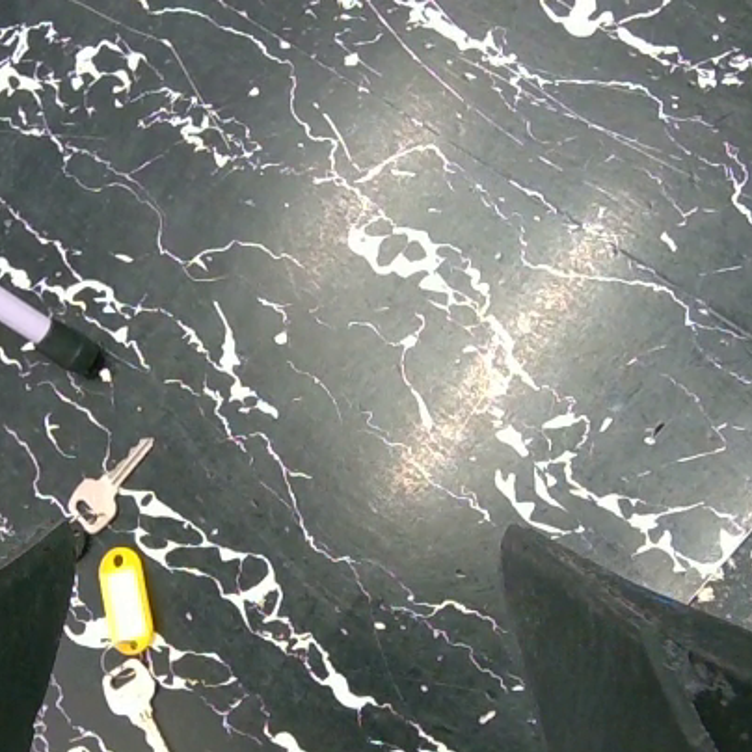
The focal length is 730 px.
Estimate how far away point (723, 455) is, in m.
0.273
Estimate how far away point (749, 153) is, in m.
0.284
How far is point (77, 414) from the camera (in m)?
0.358
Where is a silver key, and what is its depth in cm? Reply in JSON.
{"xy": [129, 687], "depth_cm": 32.8}
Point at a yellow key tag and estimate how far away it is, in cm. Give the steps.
Pixel: (120, 568)
Edges: (116, 548), (135, 654)
Apparent size = √((135 - 116)² + (654 - 548)²) = 108 px
Real size ≈ 4.9 cm
Distance from the camera = focal length × real size / apparent size = 730 × 4.9 / 108 = 33.1 cm
